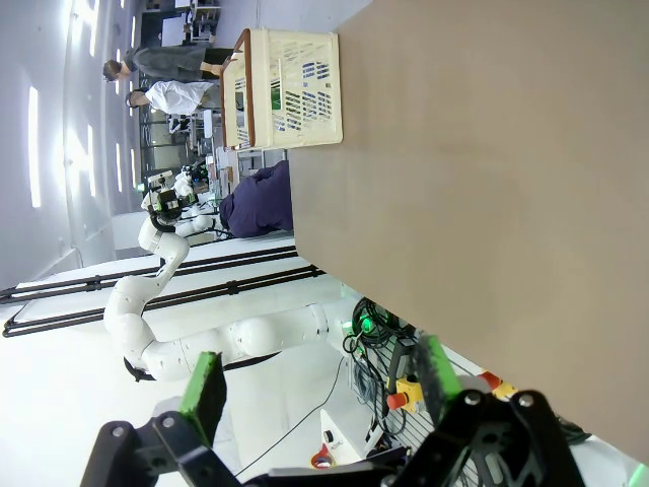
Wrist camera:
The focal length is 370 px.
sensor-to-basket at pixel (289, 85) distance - 70 centimetres
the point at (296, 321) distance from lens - 102 centimetres
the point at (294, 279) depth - 175 centimetres
